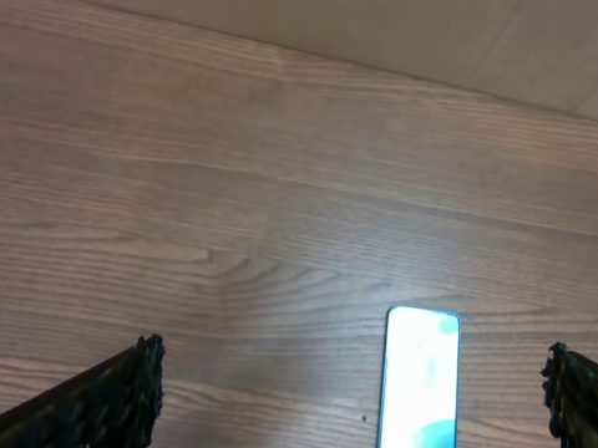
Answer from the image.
State the lateral offset of the phone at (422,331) with respect to the gripper tips. In m, please.
0.064 meters to the right.

if the hand moves 0.4 meters straight ahead, does it still fall short of the phone
True or false?
False.

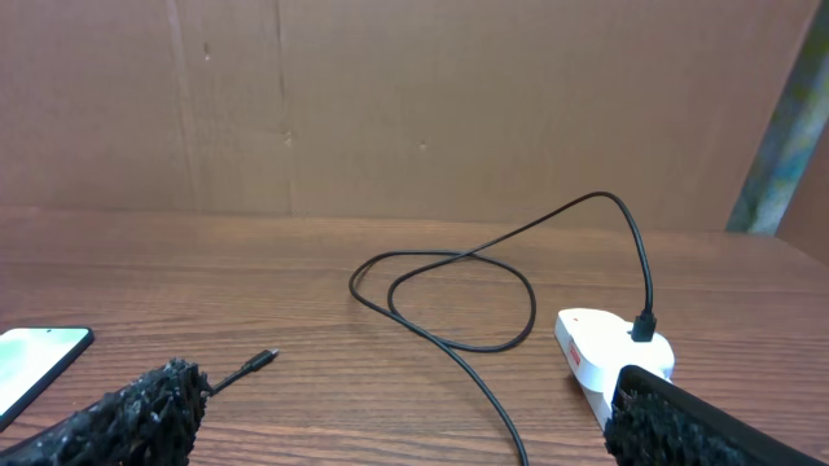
State the lateral offset of the phone with respect to the gripper tips. In m, please.
0.311 meters to the left.

if the hand moves 0.095 meters straight ahead, does it still fall short of the phone
True or false?
True.

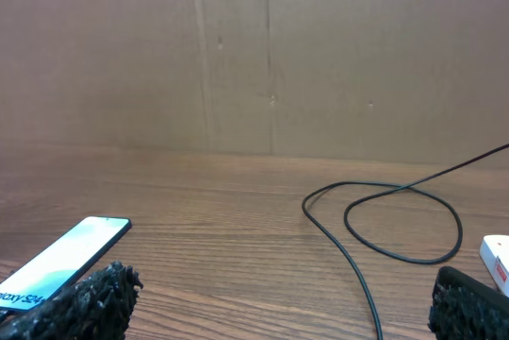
State the lateral offset of the phone with respect to the gripper tips. In m, please.
0.268 meters to the left.

if the hand moves 0.4 meters straight ahead, does it still fall short of the phone
True or false?
False.

